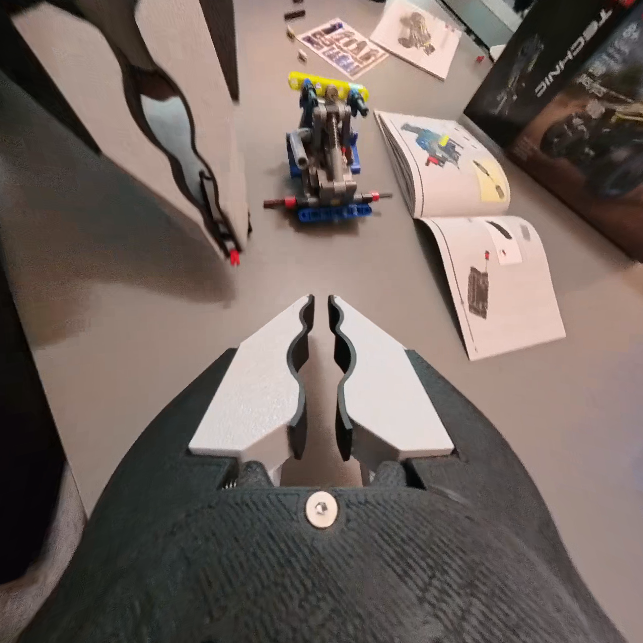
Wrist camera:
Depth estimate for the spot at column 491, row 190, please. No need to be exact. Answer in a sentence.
The distance between the lens and the spot at column 491, row 190 is 25 centimetres.

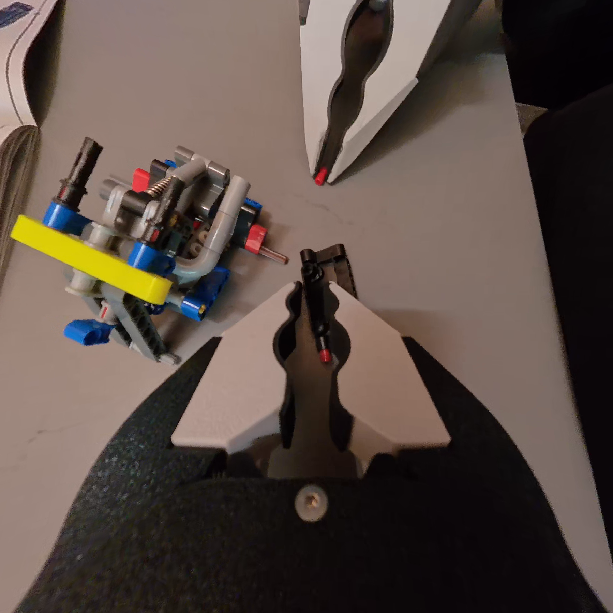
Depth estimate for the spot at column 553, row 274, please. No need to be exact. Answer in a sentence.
The distance between the lens and the spot at column 553, row 274 is 16 centimetres.

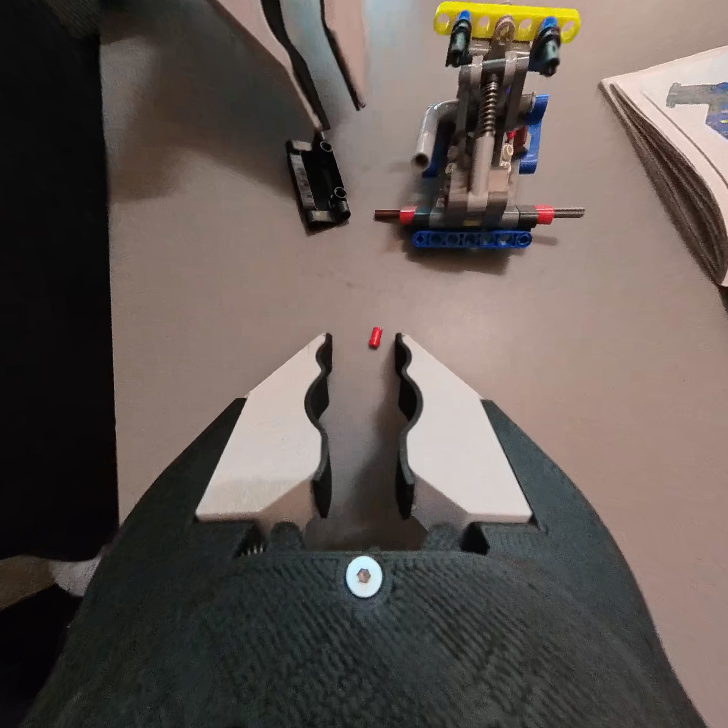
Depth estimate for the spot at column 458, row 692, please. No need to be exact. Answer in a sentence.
The distance between the lens and the spot at column 458, row 692 is 4 centimetres.

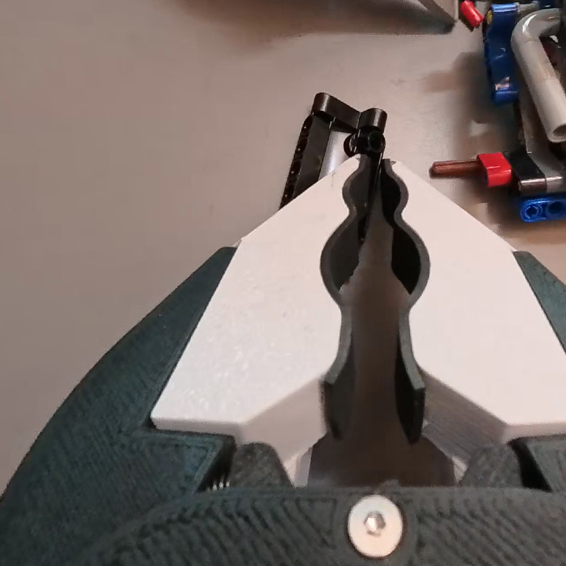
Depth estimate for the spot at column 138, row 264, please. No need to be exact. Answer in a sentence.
The distance between the lens and the spot at column 138, row 264 is 15 centimetres.

